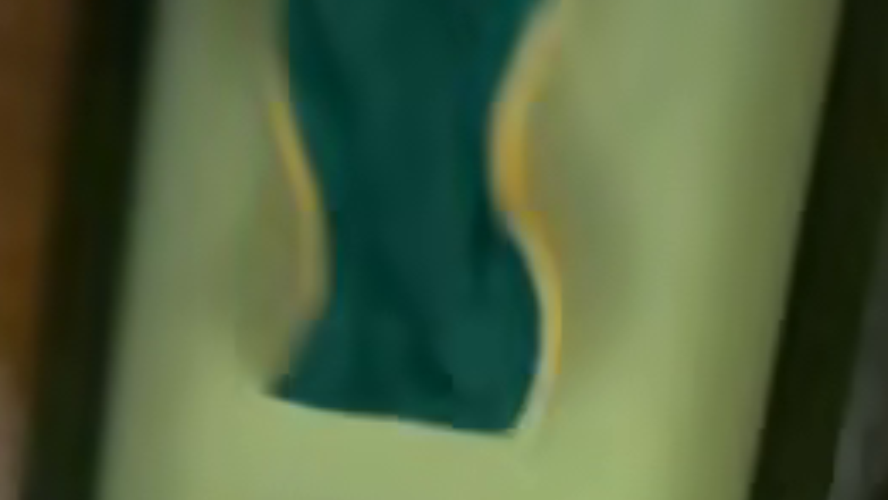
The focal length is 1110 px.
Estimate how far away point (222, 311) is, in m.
0.29
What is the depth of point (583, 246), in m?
0.29
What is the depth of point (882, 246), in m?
0.28
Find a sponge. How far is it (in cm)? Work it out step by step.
Position in the image: (403, 168)
Edges: (287, 176), (529, 176)
Size in pixels = 529 - 287 = 242 px
Physical size: about 5.8 cm
Distance from the camera = focal length * physical size / size in pixels = 1110 * 5.8 / 242 = 26.6 cm
